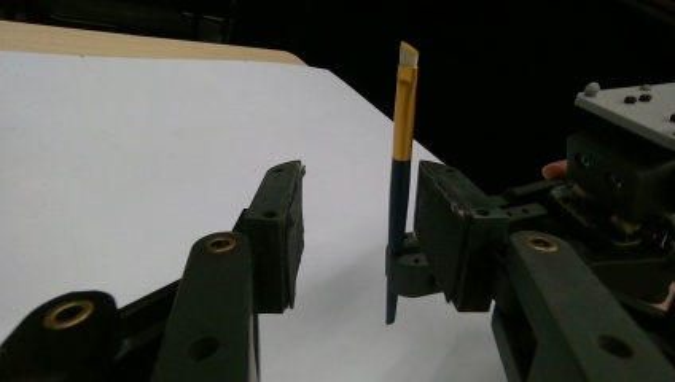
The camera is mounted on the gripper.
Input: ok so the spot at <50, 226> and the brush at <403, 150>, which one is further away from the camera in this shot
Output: the spot at <50, 226>
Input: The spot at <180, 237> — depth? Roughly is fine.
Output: around 0.24 metres
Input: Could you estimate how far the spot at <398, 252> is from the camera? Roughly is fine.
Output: around 0.16 metres
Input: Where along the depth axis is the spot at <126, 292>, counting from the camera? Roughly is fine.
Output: around 0.20 metres
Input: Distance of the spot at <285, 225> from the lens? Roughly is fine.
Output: around 0.08 metres
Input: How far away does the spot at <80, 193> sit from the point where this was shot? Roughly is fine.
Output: around 0.23 metres
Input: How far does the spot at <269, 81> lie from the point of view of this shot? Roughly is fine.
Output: around 0.49 metres
